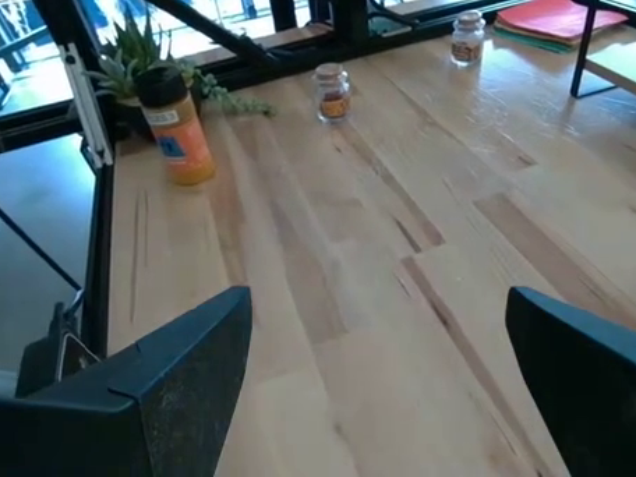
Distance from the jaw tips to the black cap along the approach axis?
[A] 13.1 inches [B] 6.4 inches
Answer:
A
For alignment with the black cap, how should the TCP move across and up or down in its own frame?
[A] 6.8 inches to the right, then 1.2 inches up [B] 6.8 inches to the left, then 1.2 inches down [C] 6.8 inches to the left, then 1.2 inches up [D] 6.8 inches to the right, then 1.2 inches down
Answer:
C
